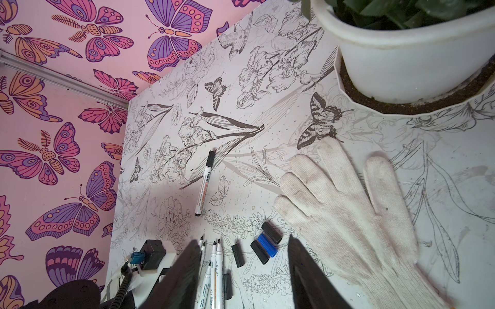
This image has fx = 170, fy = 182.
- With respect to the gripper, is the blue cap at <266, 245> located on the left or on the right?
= right
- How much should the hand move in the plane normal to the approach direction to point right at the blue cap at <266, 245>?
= 3.6 cm right, then 15.9 cm down
